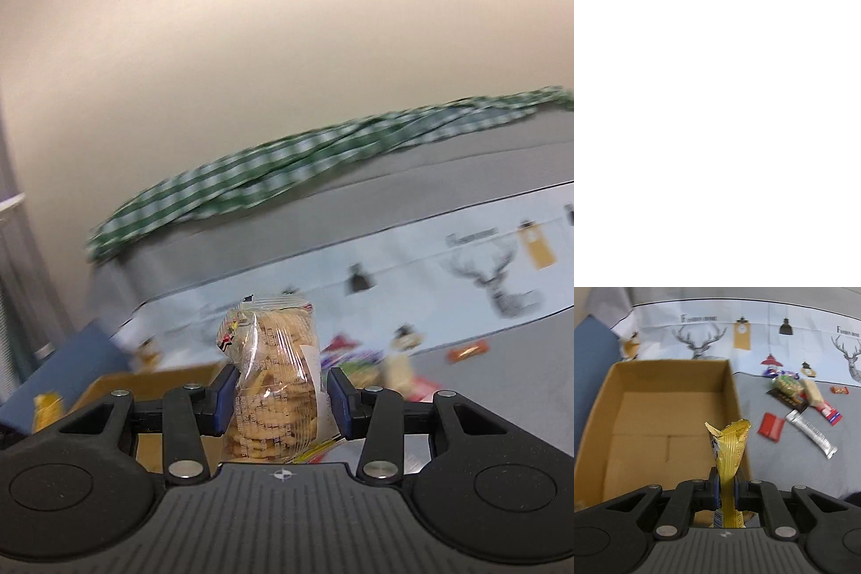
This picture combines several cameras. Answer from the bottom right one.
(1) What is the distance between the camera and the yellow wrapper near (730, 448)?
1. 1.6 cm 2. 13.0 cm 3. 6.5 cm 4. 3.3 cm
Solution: 2.
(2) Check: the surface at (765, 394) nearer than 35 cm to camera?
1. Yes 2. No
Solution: 2.
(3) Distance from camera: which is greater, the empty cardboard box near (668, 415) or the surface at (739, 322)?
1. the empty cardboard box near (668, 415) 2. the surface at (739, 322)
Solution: 2.
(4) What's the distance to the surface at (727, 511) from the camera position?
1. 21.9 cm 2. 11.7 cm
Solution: 2.
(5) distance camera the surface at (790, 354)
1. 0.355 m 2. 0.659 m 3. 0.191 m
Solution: 2.
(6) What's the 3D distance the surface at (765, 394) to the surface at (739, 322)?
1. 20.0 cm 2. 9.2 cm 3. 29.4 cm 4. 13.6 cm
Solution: 3.
